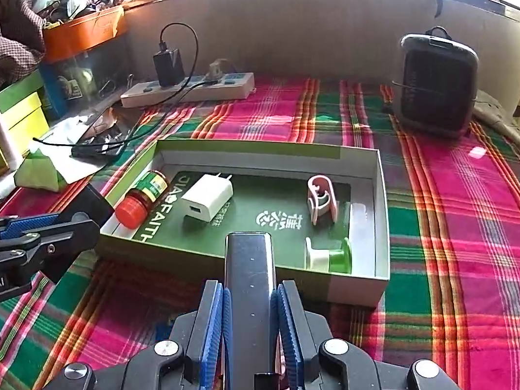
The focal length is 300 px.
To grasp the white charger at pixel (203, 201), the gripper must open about 4.7 cm.
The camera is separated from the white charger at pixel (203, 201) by 25.7 cm.
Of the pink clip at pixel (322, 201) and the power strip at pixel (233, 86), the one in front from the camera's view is the pink clip.
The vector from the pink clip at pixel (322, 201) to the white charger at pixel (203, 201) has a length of 10.2 cm.
